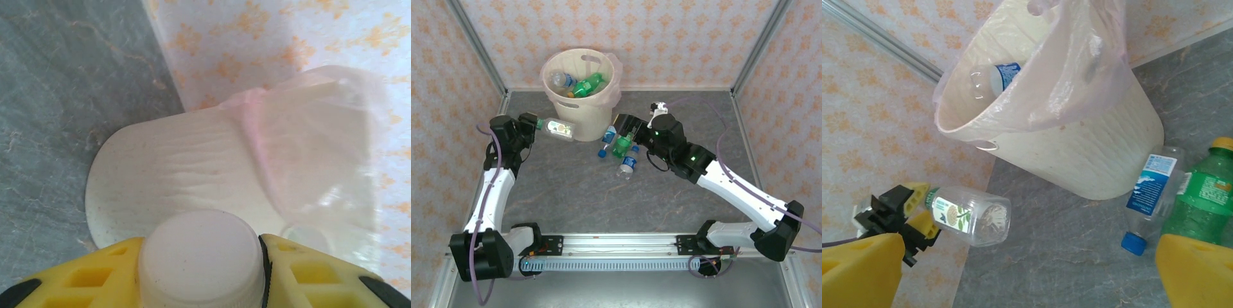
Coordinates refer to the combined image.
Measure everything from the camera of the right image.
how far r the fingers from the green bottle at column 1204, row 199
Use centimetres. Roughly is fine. 29
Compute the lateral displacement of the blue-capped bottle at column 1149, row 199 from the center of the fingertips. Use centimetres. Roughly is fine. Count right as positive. 16
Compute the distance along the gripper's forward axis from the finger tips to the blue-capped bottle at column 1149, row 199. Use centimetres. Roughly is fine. 21
